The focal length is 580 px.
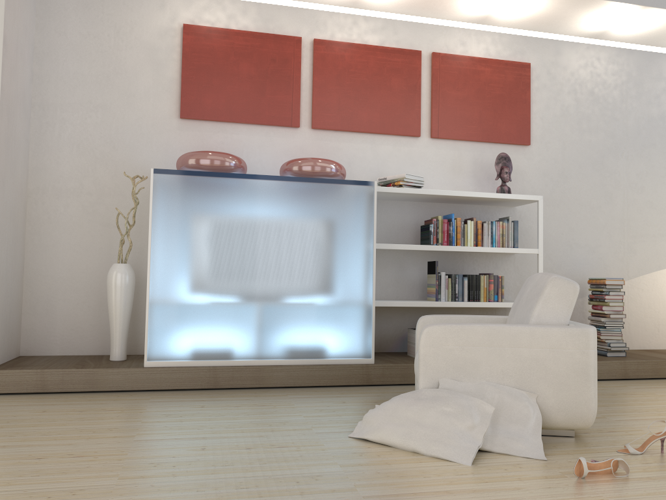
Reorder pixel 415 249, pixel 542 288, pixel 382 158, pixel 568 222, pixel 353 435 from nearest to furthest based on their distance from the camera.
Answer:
pixel 353 435 → pixel 542 288 → pixel 415 249 → pixel 382 158 → pixel 568 222

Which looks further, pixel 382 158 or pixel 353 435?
pixel 382 158

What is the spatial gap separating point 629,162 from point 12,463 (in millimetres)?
5736

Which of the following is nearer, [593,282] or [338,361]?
[338,361]

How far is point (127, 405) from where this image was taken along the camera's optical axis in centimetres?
354

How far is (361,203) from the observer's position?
4.41m

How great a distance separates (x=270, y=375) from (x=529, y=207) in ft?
9.75

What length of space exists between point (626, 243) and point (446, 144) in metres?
2.11

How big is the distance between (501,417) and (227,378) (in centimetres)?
202

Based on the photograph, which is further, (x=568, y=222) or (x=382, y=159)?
(x=568, y=222)

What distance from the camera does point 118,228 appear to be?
4362 millimetres

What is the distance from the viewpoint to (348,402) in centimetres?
375

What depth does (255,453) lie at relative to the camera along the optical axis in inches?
103

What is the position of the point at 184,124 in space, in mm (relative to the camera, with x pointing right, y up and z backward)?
(-1239, 1044, -4808)

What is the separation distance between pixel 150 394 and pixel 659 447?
3.02 m

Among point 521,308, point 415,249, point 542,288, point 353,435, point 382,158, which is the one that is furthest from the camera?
point 382,158

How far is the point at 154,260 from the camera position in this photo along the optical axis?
4055mm

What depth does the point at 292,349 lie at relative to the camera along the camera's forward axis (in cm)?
425

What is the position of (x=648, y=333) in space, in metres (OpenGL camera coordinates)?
(3.14, -0.82, -5.73)

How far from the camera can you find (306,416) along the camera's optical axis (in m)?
3.34

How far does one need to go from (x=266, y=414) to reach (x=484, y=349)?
1.32 meters

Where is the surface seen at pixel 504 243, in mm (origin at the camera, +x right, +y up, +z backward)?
(1481, 53, -4983)

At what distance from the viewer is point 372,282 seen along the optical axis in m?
4.41
